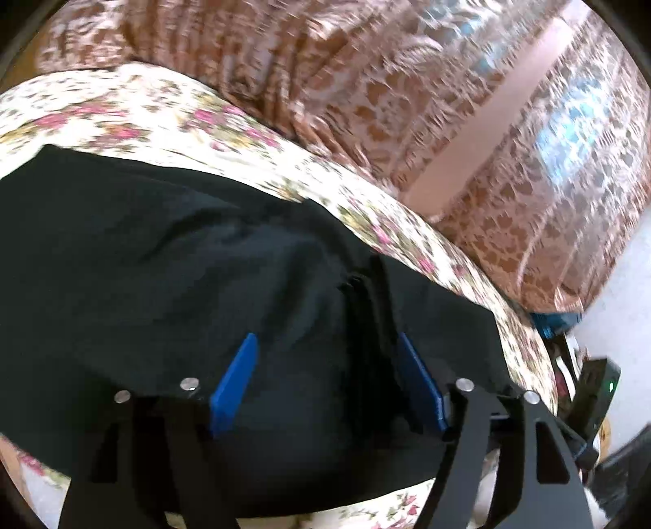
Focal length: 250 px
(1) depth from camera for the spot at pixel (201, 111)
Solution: 32.7cm
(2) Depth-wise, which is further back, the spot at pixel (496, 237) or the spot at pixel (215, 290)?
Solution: The spot at pixel (496, 237)
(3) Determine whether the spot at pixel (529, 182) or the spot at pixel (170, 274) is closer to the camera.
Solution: The spot at pixel (170, 274)
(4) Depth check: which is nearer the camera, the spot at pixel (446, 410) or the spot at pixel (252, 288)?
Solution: The spot at pixel (446, 410)
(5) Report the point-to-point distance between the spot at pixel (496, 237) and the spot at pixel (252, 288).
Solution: 74.4cm
